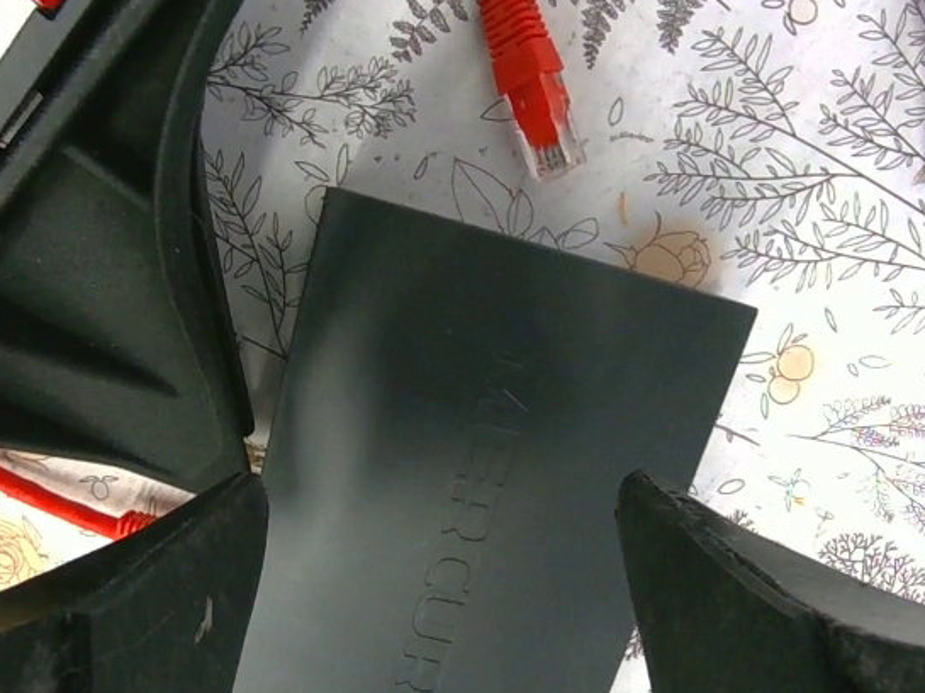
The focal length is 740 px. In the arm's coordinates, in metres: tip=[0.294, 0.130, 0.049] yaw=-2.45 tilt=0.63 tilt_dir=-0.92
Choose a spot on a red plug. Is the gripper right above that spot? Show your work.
Red plug: at (515, 31)
Spot straight below the gripper: (439, 452)
Gap right in the image ≈ 0.018 m
Gap up in the image ≈ 0.093 m
Image right, in the arm's axes = (cos(yaw), sin(yaw)) = (cos(-2.45), sin(-2.45)) = (-0.770, -0.638)
Image up, in the arm's axes = (-sin(yaw), cos(yaw)) = (0.638, -0.770)
Move = gap right × image right + gap up × image up = 0.018 × (-0.770, -0.638) + 0.093 × (0.638, -0.770) = (0.045, -0.083) m
New position = tip + move = (0.294, 0.130) + (0.045, -0.083) = (0.339, 0.047) m
Length of the move = √(0.045² + (-0.083)²) = 0.094 m
Lined up (within 0.02 m)? 0.094 ≥ 0.02, so no
